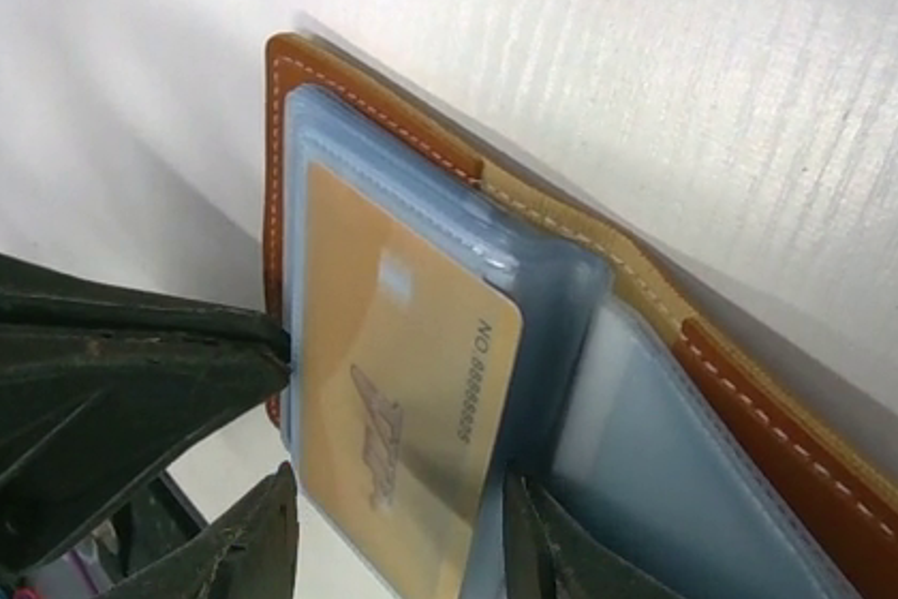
Input: Moving a pointer rightward across the image, is the wallet located at column 890, row 567 reached after the tan-gold credit card located at column 411, row 343?
Options: yes | no
Output: yes
Input: Knock the tan-gold credit card located at column 411, row 343 into the wallet located at column 890, row 567: which way does the wallet located at column 890, row 567 go on camera, right or left?
Options: left | right
Output: right
Input: If the photo were flipped upside down, which of the wallet located at column 890, row 567 or the tan-gold credit card located at column 411, row 343 would end up nearer the bottom edge?
Options: the wallet | the tan-gold credit card
Output: the tan-gold credit card
